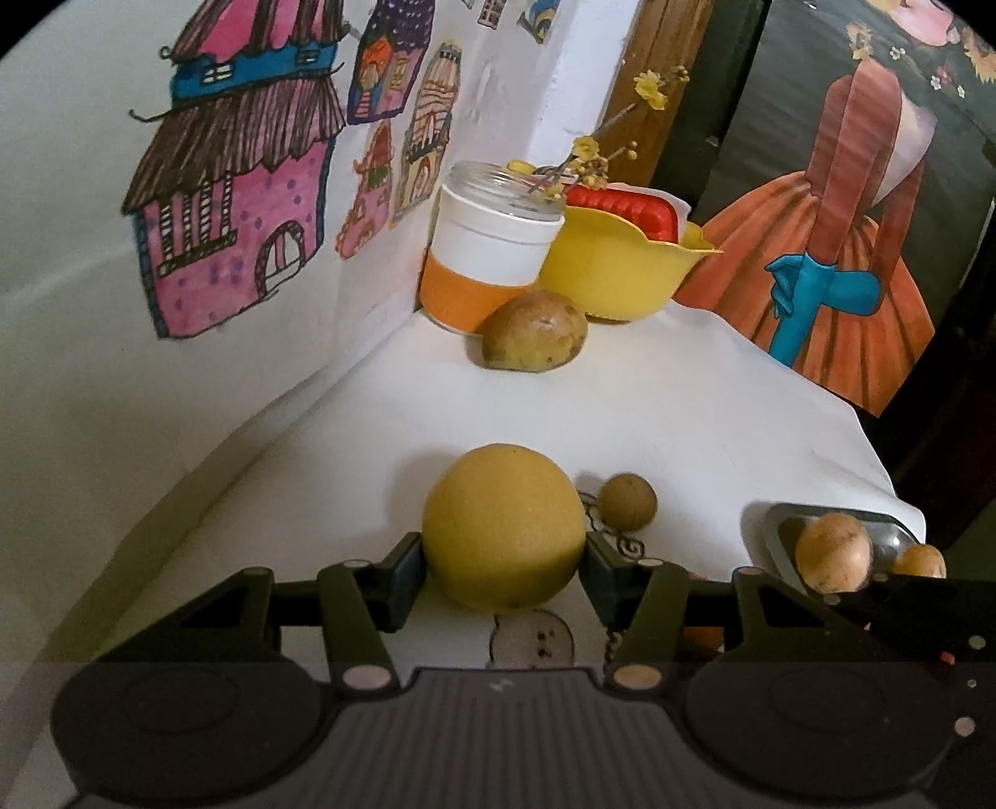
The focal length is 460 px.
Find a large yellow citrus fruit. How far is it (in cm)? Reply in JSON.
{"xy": [503, 521], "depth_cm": 12.9}
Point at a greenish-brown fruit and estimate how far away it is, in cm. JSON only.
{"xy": [537, 332], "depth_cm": 27.1}
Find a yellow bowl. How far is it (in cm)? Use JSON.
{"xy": [603, 262], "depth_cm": 32.8}
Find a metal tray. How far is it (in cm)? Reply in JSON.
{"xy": [783, 523], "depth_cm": 23.4}
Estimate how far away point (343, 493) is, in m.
0.181
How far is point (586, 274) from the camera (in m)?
0.342
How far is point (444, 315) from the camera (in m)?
0.302
